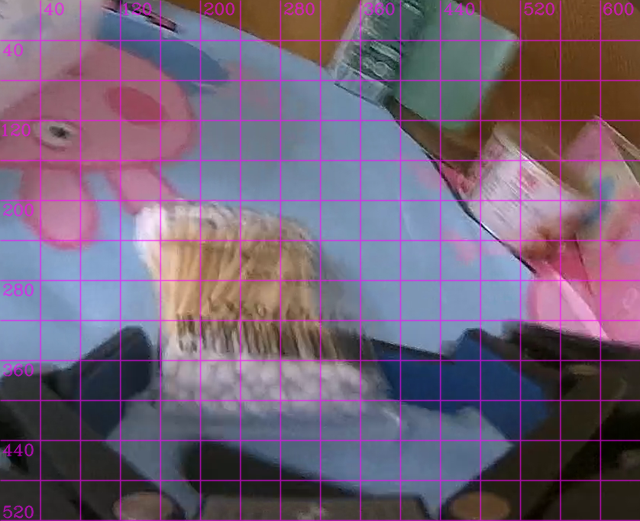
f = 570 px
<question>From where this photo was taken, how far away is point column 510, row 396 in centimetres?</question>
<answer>12.0</answer>
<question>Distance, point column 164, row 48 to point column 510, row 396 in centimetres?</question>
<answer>27.6</answer>
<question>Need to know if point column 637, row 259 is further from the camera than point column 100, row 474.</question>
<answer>yep</answer>
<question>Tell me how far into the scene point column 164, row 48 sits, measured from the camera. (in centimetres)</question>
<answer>30.7</answer>
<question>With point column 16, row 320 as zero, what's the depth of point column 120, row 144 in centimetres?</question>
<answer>7.9</answer>
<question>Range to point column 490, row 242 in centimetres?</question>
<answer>32.4</answer>
